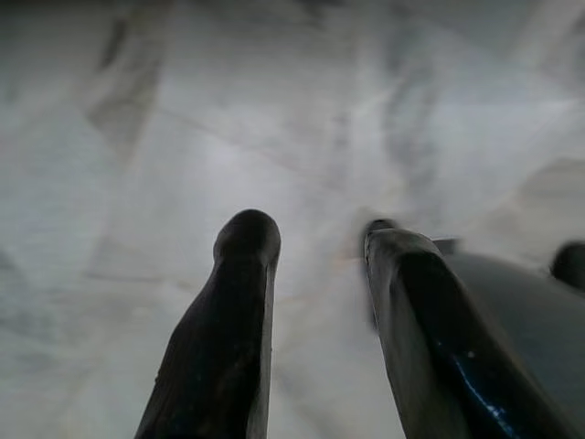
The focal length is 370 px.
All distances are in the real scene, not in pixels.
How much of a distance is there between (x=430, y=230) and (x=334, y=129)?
0.228 meters

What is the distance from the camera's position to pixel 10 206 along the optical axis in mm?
825

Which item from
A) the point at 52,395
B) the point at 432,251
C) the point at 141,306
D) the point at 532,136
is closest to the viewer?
the point at 432,251

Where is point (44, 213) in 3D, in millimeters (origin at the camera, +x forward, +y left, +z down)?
(801, 544, -14)

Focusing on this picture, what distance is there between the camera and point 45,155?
81.7 cm

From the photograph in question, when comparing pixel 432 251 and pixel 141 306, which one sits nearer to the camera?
pixel 432 251

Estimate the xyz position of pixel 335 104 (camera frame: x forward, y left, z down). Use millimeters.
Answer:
(614, -66, -190)

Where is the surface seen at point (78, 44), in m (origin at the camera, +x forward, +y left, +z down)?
(0.825, 0.485, -0.391)

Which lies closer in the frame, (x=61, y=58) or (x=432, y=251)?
(x=432, y=251)

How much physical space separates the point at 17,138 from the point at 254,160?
0.606 meters

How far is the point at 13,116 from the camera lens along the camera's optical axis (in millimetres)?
849

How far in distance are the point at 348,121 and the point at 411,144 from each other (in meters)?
0.109

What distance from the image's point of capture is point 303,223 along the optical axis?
61.7 cm

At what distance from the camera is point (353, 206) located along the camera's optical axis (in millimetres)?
610

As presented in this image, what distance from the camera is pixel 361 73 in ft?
2.004

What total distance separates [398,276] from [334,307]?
560mm

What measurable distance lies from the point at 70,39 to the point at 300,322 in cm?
80.1

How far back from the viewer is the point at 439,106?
0.600 meters

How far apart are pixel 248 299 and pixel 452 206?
59.3 cm

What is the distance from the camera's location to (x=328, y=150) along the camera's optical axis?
61.4 cm

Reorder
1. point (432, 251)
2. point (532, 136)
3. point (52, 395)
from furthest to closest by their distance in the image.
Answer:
1. point (52, 395)
2. point (532, 136)
3. point (432, 251)

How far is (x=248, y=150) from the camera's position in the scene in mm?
629

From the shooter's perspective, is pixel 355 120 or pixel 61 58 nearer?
pixel 355 120
